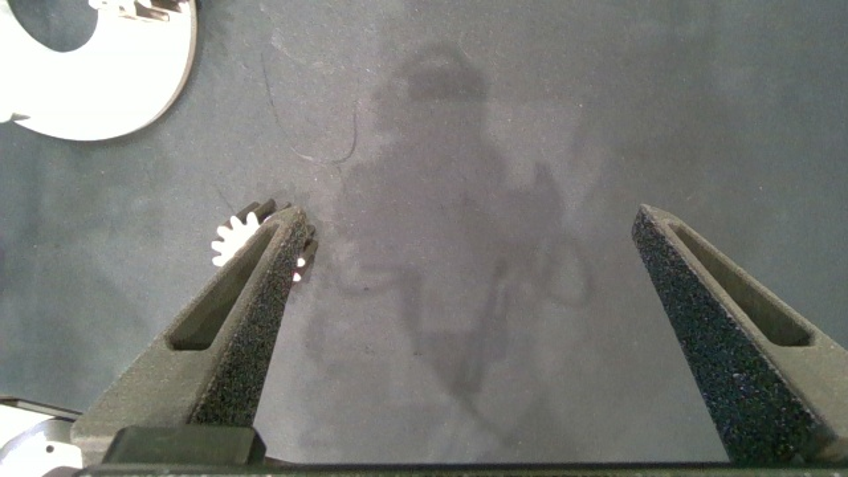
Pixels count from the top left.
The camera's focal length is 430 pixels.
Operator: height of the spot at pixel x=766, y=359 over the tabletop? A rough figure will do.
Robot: It's 18 cm up.
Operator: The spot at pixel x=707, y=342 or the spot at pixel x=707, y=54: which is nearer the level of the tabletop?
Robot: It's the spot at pixel x=707, y=54.
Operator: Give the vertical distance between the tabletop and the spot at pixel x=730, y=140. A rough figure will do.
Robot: Its height is 0 cm.
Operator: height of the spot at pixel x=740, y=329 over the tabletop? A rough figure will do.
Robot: Its height is 18 cm.
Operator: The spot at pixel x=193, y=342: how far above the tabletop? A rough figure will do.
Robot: Its height is 18 cm.
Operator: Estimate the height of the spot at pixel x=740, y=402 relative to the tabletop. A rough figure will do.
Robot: Its height is 18 cm.
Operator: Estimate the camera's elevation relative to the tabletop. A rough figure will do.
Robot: The camera is at 25 cm.
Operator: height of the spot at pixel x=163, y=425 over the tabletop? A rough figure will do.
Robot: It's 20 cm up.
